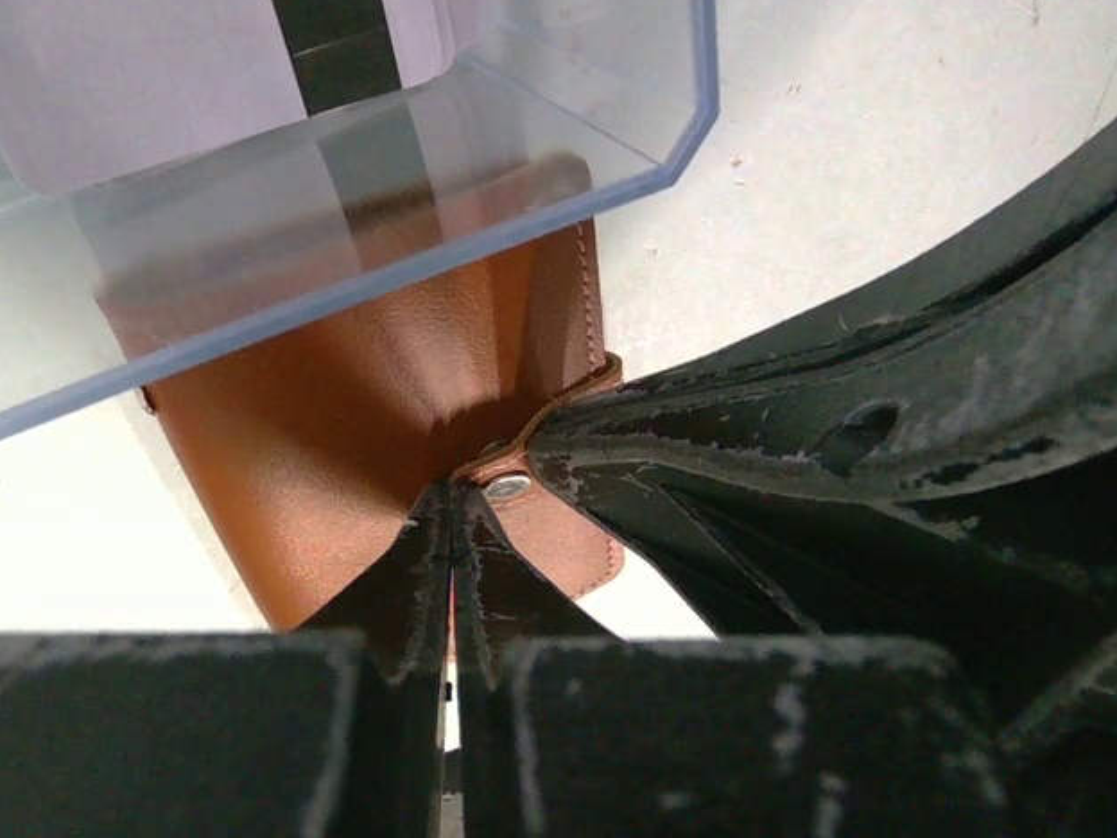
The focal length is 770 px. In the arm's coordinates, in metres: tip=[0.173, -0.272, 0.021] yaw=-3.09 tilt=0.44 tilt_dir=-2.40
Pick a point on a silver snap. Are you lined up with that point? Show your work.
Silver snap: at (508, 488)
Where the gripper would land: (429, 459)
Offset right in the image ≈ 0.013 m
Offset up in the image ≈ -0.002 m
Image right, in the arm's axes = (cos(yaw), sin(yaw)) = (cos(-3.09), sin(-3.09)) = (-0.999, -0.052)
Image up, in the arm's axes = (-sin(yaw), cos(yaw)) = (0.052, -0.999)
Move = offset right × image right + offset up × image up = 0.013 × (-0.999, -0.052) + (-0.002) × (0.052, -0.999) = (-0.013, 0.001) m
Target = tip + move = (0.173, -0.272) + (-0.013, 0.001) = (0.160, -0.271) m
Distance to move = √((-0.013)² + 0.001²) = 0.013 m
Lined up (within 0.02 m)? 0.013 < 0.02, so yes
